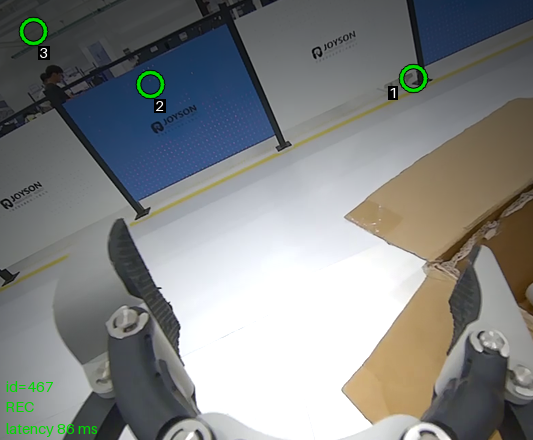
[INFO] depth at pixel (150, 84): 8.6 feet
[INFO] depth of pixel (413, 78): 9.4 feet
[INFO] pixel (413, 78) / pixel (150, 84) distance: 7.4 feet
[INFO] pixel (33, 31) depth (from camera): 25.6 feet
